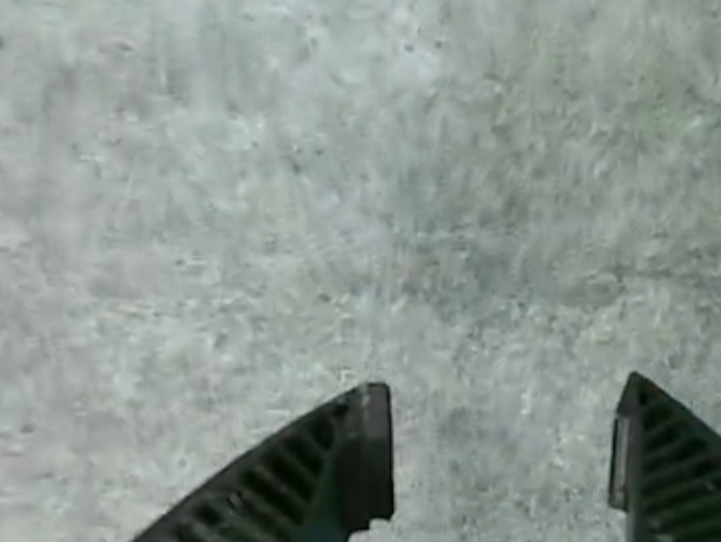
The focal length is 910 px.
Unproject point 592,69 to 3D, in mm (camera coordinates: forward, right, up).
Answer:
(137, 35, 31)

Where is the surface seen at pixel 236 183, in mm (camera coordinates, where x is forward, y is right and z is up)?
(143, -19, 14)

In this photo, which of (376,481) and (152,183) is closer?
(376,481)

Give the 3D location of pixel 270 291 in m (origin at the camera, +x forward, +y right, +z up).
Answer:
(0.147, -0.014, -0.003)

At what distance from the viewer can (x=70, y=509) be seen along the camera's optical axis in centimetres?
15.6

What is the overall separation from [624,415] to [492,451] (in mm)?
39

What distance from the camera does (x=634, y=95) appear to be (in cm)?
13.7

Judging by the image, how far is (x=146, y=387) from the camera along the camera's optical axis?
5.95 inches

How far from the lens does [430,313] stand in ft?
0.480

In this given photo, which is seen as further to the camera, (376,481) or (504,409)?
(504,409)

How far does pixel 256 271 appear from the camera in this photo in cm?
14.6

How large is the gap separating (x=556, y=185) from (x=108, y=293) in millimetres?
73

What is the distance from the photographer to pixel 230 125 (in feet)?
0.463

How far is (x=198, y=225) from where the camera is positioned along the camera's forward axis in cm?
14.5

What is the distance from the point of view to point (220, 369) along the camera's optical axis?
0.150 metres

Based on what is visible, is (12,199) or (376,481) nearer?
(376,481)

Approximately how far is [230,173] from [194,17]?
2.4cm

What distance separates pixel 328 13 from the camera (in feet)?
0.449

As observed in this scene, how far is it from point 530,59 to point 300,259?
47 mm

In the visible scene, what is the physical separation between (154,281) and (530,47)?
6.9 cm
